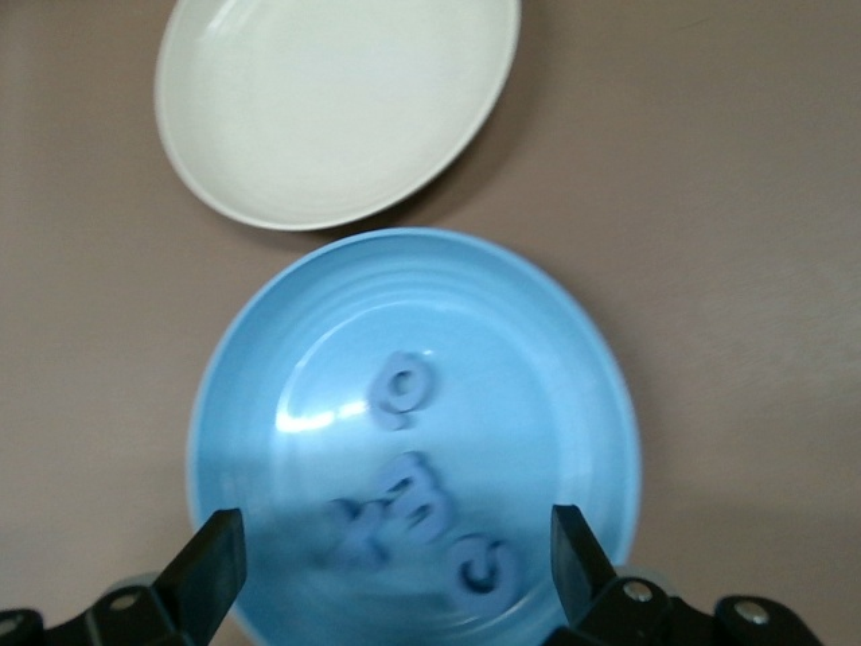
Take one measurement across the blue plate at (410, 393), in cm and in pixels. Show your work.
True size ≈ 19.3 cm
Opposite edges: (191, 437), (635, 437)
Size in pixels = 635 - 191 = 444 px
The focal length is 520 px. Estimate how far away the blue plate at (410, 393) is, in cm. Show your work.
Depth = focal length · true size / size in pixels = 520 · 19.3 / 444 = 22.6 cm
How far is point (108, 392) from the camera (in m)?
0.30
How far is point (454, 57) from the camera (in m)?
0.27
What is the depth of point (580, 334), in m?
0.21
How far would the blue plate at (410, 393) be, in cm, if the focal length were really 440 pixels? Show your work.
Depth = focal length · true size / size in pixels = 440 · 19.3 / 444 = 19.1 cm
